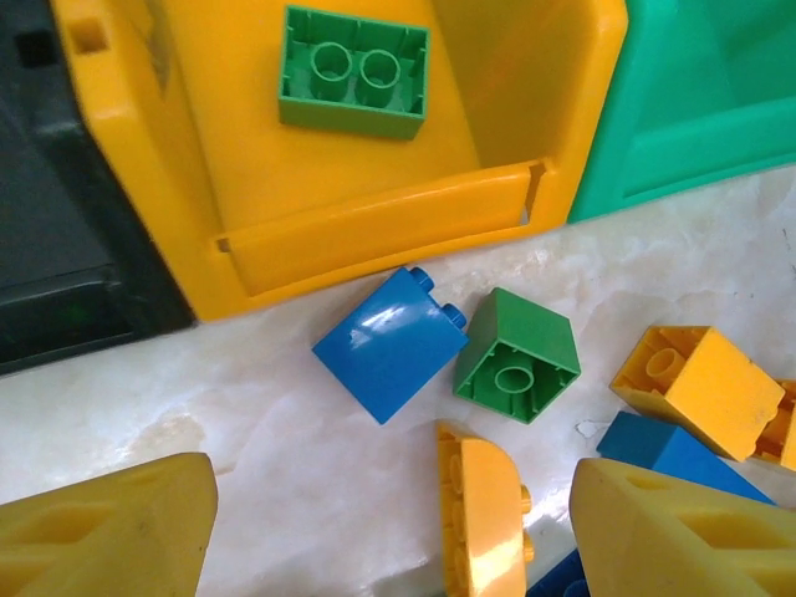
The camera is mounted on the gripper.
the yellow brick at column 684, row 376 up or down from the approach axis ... down
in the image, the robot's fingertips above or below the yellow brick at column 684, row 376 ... below
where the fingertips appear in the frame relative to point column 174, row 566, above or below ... above
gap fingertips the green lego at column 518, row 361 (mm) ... 85
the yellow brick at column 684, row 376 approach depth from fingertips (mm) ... 70
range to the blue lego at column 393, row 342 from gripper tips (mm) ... 60
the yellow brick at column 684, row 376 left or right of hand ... right
